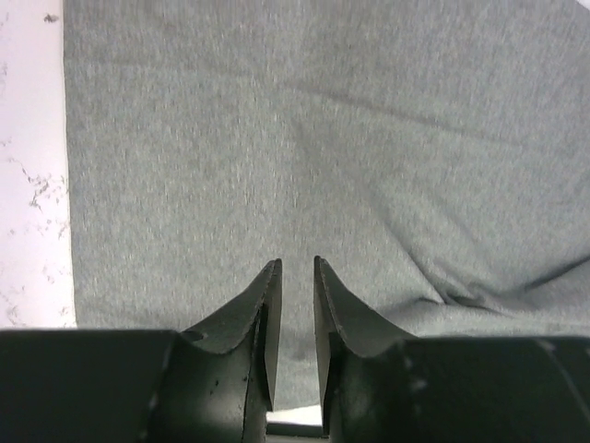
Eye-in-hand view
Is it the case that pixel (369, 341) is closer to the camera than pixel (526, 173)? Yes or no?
Yes
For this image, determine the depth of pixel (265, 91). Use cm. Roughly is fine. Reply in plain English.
Looking through the camera, pixel (265, 91) is about 26 centimeters away.
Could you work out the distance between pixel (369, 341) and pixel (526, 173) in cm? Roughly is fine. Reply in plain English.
A string stretched from pixel (369, 341) to pixel (526, 173) would measure 30 centimeters.
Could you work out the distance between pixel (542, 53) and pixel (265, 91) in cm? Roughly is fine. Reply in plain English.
The segment joining pixel (542, 53) and pixel (265, 91) has a length of 22 centimeters.
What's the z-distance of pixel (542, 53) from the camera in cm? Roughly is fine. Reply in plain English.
Pixel (542, 53) is at a depth of 28 centimeters.
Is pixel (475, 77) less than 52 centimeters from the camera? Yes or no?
Yes
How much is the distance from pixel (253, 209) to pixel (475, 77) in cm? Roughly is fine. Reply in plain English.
Pixel (253, 209) and pixel (475, 77) sit about 20 centimeters from each other.
